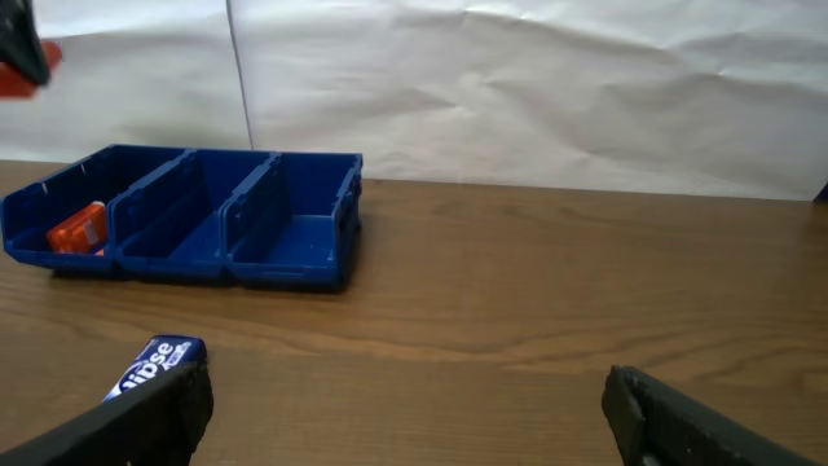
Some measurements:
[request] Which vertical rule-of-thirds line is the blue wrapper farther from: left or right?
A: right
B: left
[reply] A
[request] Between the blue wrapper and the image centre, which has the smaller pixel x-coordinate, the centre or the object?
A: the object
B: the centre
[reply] A
